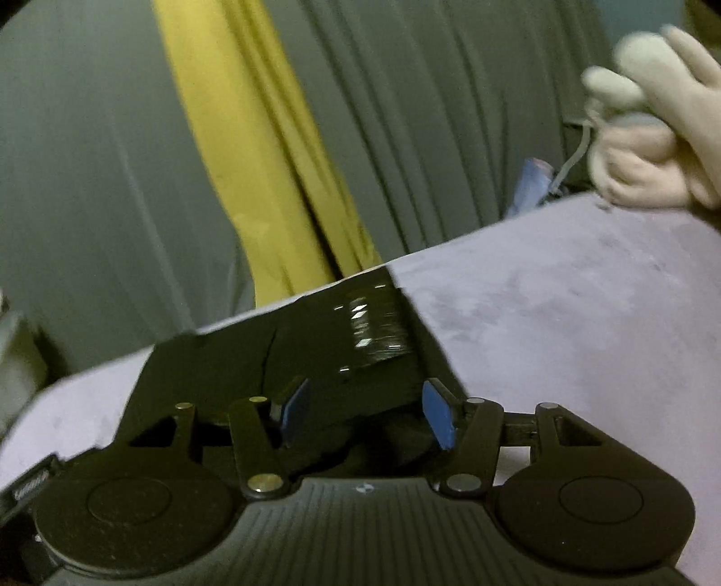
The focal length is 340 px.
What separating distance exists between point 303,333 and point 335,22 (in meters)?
1.03

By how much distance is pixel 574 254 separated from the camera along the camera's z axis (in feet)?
1.13

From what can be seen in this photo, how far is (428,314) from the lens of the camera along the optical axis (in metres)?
0.35

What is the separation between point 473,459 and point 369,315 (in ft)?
0.71

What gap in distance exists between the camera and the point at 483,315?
12.59 inches

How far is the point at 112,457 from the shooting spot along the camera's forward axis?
0.176ft

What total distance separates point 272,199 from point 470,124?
2.342 feet

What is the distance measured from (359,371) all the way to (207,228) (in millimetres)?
928

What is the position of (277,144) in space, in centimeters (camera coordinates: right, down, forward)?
(-26.3, -49.0, 89.2)

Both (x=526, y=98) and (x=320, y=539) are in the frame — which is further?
(x=526, y=98)

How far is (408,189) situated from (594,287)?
0.89 meters

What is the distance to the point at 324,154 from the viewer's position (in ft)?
3.21

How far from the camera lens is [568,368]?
0.766 ft

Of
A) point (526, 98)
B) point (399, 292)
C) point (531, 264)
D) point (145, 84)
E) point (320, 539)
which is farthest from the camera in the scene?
point (526, 98)

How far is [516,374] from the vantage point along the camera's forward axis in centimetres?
24.9

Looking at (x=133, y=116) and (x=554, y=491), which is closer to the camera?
(x=554, y=491)

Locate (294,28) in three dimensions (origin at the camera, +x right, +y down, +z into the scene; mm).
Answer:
(-221, -864, 752)

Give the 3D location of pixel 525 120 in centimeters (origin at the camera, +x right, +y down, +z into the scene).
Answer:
(60.6, -72.1, 103.6)

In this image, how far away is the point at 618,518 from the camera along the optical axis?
0.124 feet

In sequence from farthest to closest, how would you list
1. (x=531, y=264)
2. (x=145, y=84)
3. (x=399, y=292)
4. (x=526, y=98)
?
(x=526, y=98) > (x=145, y=84) > (x=531, y=264) > (x=399, y=292)

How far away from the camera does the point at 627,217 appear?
1.211ft

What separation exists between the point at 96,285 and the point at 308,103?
104.9 cm
